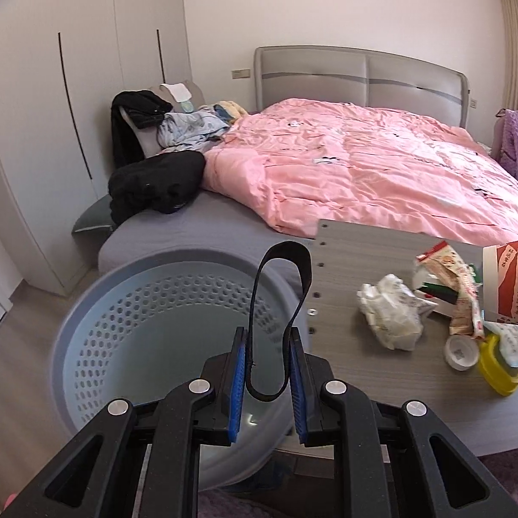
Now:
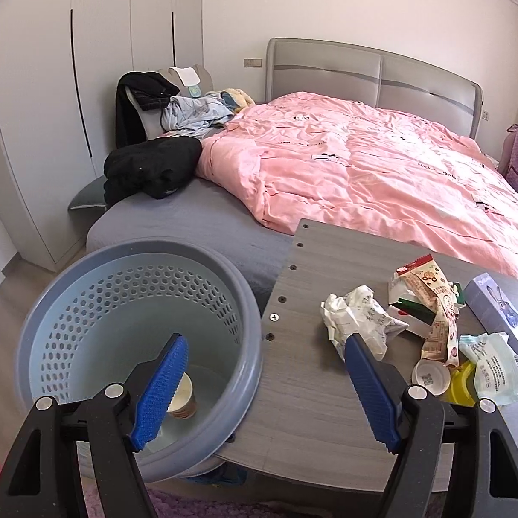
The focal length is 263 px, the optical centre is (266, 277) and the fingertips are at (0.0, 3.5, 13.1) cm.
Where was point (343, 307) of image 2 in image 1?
[378, 294]
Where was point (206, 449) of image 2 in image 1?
[266, 446]
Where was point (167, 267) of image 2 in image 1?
[197, 275]
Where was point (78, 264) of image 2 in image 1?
[106, 279]
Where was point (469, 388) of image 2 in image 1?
[496, 357]
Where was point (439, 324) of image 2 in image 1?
[463, 301]
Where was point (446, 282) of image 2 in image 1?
[463, 264]
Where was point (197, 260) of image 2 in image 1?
[229, 265]
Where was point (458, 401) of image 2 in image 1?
[488, 370]
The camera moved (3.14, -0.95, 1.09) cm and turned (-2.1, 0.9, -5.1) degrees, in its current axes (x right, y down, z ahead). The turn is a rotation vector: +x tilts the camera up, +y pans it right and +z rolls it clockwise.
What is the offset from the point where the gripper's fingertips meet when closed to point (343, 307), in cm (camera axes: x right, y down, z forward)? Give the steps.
In image 1: (378, 294)
Lens distortion: too large to triangulate
Estimated depth ~ 22.4 cm
Right of the camera ~ 6.8 cm
Down from the camera ~ 2.6 cm
From the fingertips = (right, down, depth) - fingertips = (6.8, 2.6, 22.4) - (0.0, 3.5, 13.1) = (6.8, -0.9, 9.3) cm
Between the fingers? no
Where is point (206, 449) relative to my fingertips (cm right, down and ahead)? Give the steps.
In image 1: (266, 446)
Lens distortion: too large to triangulate
Estimated depth ~ 14.3 cm
Right of the camera ~ -3.9 cm
Down from the camera ~ 11.4 cm
From the fingertips = (right, down, depth) - fingertips = (-3.9, 11.4, 14.3) - (0.0, 3.5, 13.1) = (-3.9, 7.9, 1.2) cm
Between the fingers? no
